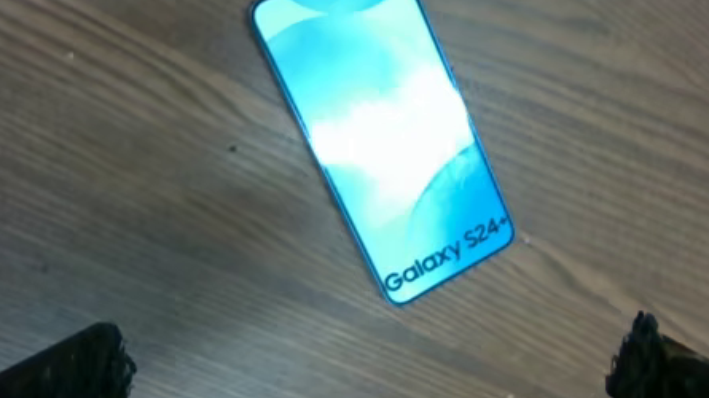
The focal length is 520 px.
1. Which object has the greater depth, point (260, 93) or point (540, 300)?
point (540, 300)
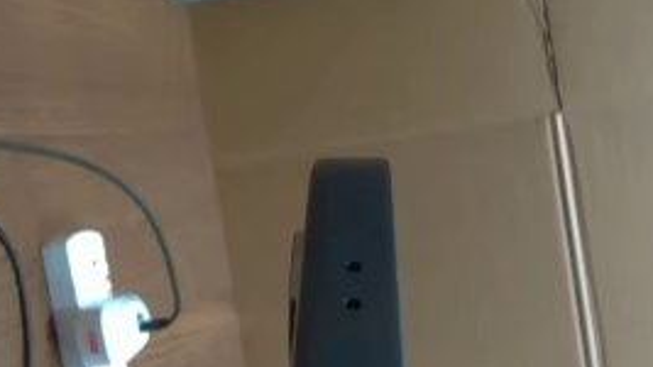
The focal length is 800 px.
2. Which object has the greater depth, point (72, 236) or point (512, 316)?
point (512, 316)
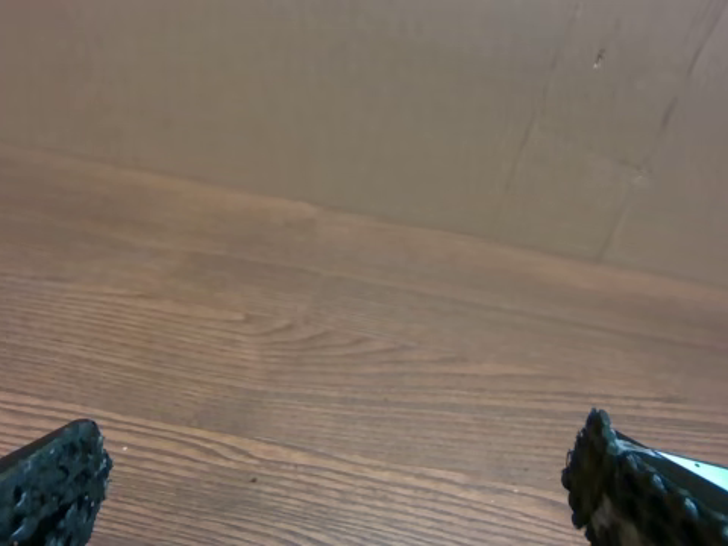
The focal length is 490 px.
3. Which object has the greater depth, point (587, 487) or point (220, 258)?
point (220, 258)
